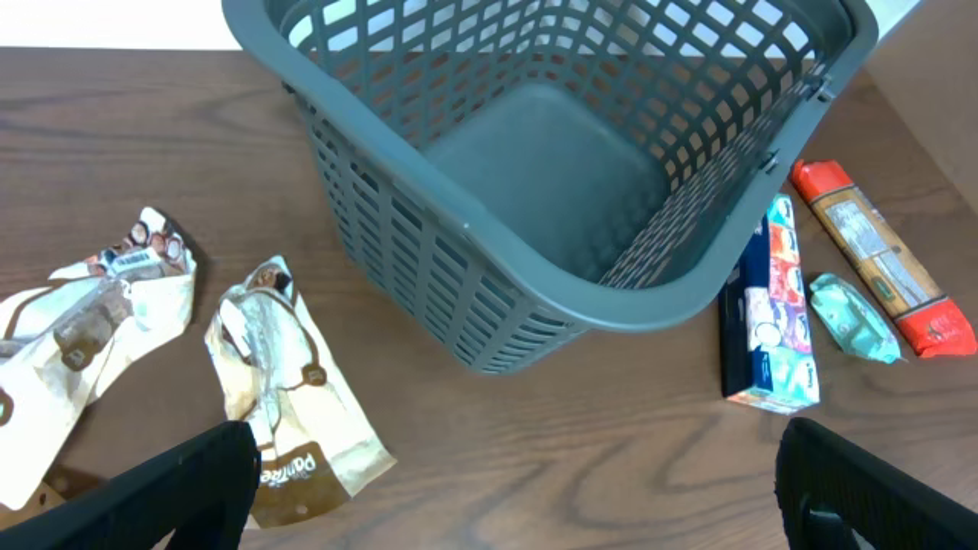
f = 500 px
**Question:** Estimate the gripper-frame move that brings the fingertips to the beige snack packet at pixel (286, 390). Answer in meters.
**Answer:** 0.172 m to the left / 0.196 m down / 0.258 m forward

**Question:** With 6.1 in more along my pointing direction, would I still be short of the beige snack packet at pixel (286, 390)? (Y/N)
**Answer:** Y

